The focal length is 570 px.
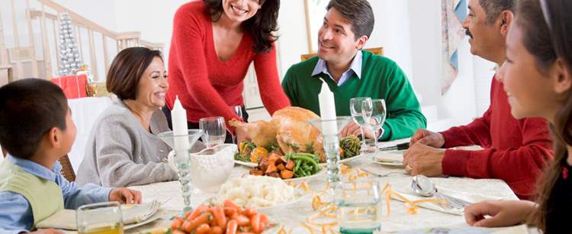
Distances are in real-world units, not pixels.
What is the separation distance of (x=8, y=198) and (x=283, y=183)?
26.0 inches

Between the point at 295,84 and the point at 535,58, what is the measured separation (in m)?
2.01

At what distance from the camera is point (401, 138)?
2482 millimetres

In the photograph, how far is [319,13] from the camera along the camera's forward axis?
743cm

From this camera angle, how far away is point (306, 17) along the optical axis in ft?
25.4

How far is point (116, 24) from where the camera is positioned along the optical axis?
918cm

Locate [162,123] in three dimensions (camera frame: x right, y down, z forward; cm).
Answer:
(-52, 3, 243)

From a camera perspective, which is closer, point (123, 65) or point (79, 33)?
point (123, 65)

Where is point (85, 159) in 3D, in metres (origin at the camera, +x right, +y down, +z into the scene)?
(-0.75, 0.16, 2.15)

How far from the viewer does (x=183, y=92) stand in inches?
107

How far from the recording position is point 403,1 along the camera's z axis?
233 inches

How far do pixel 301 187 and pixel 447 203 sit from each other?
0.40 metres

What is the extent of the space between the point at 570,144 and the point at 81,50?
823 centimetres

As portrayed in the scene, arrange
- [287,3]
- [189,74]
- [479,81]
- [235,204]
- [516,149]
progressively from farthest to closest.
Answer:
[287,3] > [479,81] > [189,74] > [516,149] > [235,204]

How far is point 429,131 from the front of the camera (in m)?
2.08

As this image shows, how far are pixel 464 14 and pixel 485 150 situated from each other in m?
3.93

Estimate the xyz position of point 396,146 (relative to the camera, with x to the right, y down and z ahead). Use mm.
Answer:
(409, 109, 2131)

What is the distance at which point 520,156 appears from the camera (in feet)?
4.94

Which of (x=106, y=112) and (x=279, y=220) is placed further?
(x=106, y=112)

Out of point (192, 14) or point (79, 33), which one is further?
point (79, 33)

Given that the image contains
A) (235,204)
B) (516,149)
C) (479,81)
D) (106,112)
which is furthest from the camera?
(479,81)

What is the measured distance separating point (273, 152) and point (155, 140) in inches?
23.4

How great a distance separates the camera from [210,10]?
103 inches
